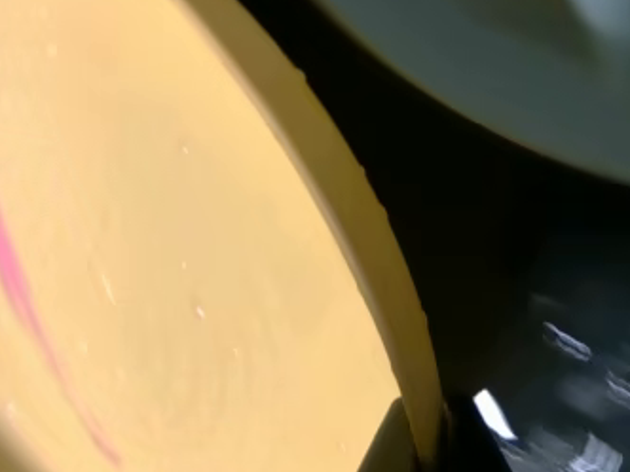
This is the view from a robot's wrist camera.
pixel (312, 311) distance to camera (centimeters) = 10.3
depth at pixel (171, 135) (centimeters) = 11.1
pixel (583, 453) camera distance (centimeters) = 12.4
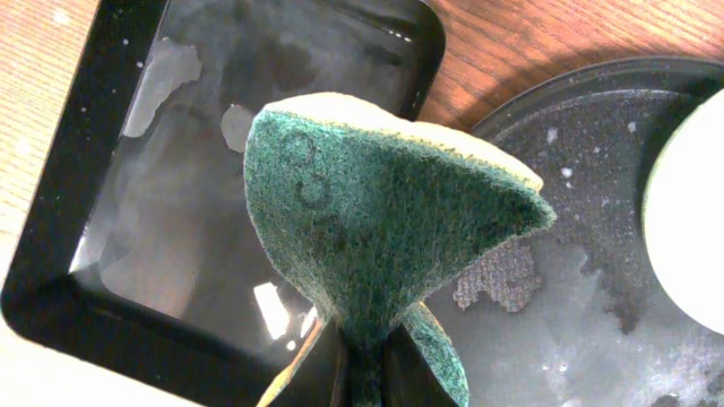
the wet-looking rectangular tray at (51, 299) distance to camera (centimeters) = 23.9
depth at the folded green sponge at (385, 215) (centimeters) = 7.5
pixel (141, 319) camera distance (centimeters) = 25.7
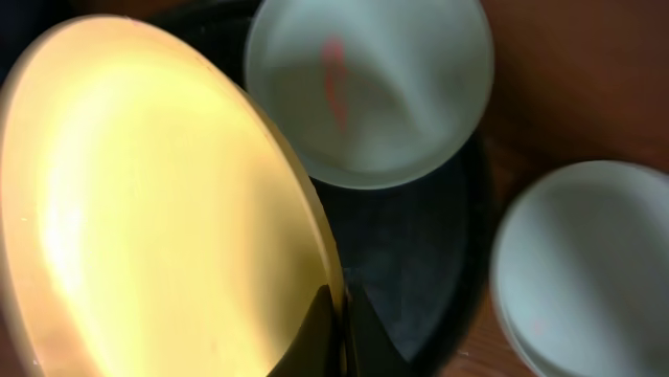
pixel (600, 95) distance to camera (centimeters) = 30.9
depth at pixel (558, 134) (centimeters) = 30.1
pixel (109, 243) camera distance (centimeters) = 15.0
